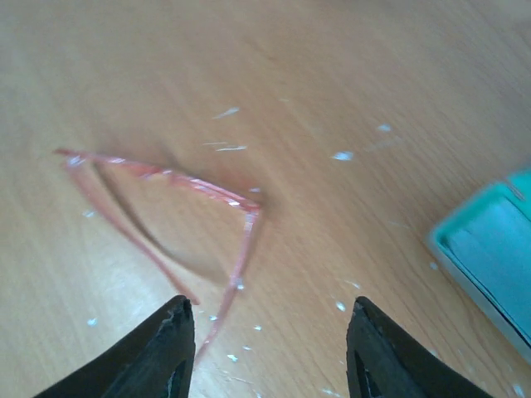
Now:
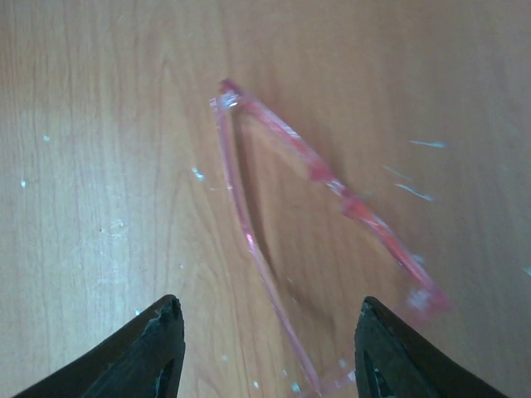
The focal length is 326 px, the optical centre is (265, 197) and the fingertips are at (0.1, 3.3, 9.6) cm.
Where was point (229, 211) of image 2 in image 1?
[118, 227]
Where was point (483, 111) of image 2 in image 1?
[253, 72]
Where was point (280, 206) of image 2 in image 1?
[149, 205]
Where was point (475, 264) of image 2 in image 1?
[296, 173]
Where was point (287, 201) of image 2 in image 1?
[152, 199]
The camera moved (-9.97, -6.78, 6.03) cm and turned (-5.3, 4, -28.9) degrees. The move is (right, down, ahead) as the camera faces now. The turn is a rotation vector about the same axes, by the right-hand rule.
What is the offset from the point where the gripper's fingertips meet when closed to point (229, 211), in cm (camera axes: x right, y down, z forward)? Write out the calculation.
Match in image 1: (118, 227)
Lens distortion: small
With the camera's turn undone = (118, 227) rotated by (5.3, -4, 28.9) degrees = (101, 115)
Shift in x = 101 - 229 = -128 px
Pixels from centre = 101 - 265 = -164 px
Depth = (focal length * move right - pixels from centre * move ahead) / shift = (326 * (-9.97) - (-164) * 6.03) / (-128) = (-3250.22 - (-988.92)) / (-128) = -2261.3 / (-128) = 17.7 cm
Right of the camera = (x - centre x) * depth / focal length = (229 - 265) * 17.7 / 326 = -2.0 cm
Down from the camera = (y - centre y) * depth / focal length = (211 - 197) * 17.7 / 326 = 0.8 cm
Offset = (right, down, depth) - fingertips = (-2.0, 0.8, 17.7) - (0.1, 3.3, 9.6) = (-2.1, -2.5, 8.1) cm
Would the fingertips close on that exact spot? no
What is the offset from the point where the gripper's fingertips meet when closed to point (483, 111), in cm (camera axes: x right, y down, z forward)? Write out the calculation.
Match in image 1: (253, 72)
Lens distortion: small
With the camera's turn undone = (253, 72) rotated by (5.3, -4, 28.9) degrees = (302, 42)
Shift in x = 302 - 483 = -181 px
Pixels from centre = 302 - 265 = 37 px
Depth = (focal length * move right - pixels from centre * move ahead) / shift = (326 * (-9.97) - 37 * 6.03) / (-181) = (-3250.22 - 223.11) / (-181) = -3473.33 / (-181) = 19.2 cm
Right of the camera ~ 13.0 cm
Down from the camera ~ -5.1 cm
Offset = (right, down, depth) - fingertips = (13.0, -5.1, 19.2) - (0.1, 3.3, 9.6) = (12.9, -8.4, 9.6) cm
Would the fingertips close on that exact spot? no
